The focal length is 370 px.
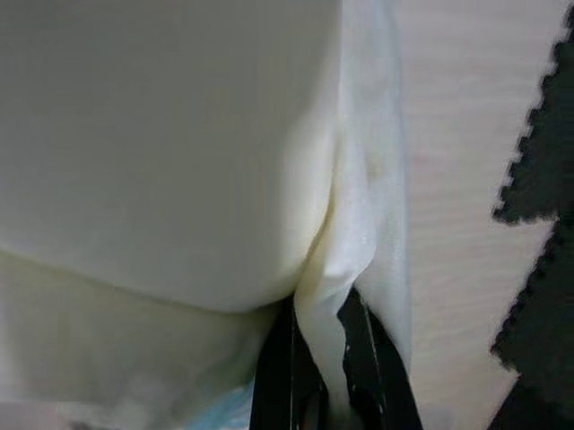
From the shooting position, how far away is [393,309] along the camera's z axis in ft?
0.251

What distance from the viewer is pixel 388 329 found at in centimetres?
7.5

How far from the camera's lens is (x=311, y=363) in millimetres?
73

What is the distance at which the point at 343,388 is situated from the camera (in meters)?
0.067
